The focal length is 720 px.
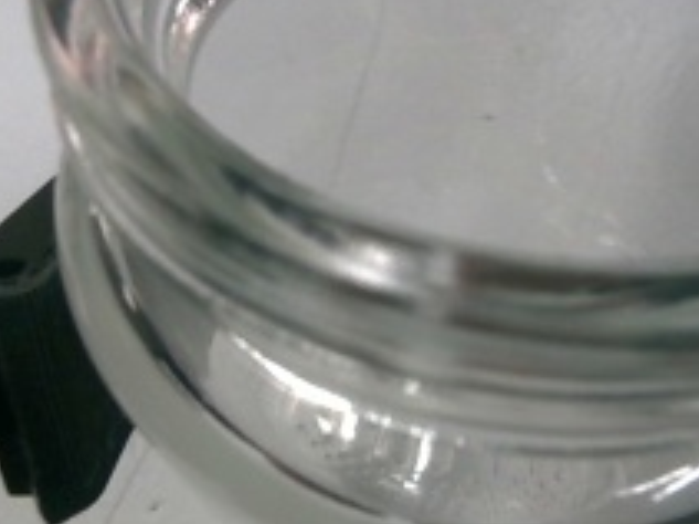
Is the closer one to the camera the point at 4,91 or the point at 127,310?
the point at 127,310

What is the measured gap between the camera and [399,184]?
21.8cm

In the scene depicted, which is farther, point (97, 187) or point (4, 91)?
point (4, 91)

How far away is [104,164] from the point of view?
93mm

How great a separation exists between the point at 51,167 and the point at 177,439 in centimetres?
17.1

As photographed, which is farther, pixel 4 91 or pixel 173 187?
pixel 4 91

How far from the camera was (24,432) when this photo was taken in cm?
8.3

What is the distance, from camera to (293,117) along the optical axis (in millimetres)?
229

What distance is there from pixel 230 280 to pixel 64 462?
28 millimetres

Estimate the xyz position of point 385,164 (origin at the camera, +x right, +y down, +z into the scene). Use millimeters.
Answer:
(12, -30, 220)

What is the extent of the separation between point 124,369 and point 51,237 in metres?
0.019

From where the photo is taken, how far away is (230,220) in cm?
8.7

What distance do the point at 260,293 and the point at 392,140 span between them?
148 millimetres

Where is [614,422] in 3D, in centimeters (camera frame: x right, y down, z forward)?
(2.8, 1.7, 7.3)

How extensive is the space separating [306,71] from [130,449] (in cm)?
12.4

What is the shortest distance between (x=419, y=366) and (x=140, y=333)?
3.1 centimetres

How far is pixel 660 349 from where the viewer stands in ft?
0.238

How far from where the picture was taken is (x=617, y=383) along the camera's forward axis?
2.87 inches

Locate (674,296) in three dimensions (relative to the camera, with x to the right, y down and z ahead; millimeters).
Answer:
(35, 4, 75)

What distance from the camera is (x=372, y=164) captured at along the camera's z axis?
8.69 inches

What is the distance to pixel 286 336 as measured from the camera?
0.265 feet
